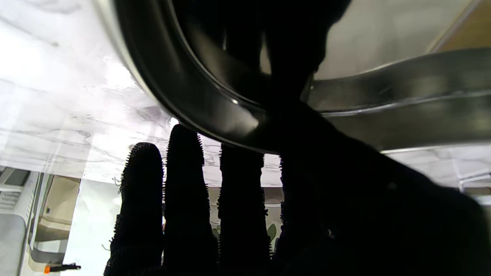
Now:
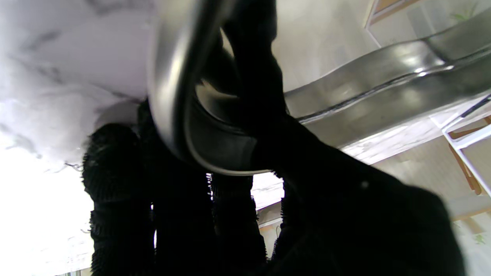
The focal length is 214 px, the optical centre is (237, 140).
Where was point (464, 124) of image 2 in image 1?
[479, 185]
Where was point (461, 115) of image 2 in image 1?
[490, 173]
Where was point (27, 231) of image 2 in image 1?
[7, 97]
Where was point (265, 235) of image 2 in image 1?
hidden
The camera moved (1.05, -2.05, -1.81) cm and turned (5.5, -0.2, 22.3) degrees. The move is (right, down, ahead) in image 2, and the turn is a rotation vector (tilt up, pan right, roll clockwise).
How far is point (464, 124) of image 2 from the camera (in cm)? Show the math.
In image 1: (479, 185)
Lens distortion: too large to triangulate
Depth by eye ~ 30.4 cm
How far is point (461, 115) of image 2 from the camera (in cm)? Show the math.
In image 1: (490, 173)
Lens distortion: too large to triangulate
Depth by eye ~ 25.4 cm
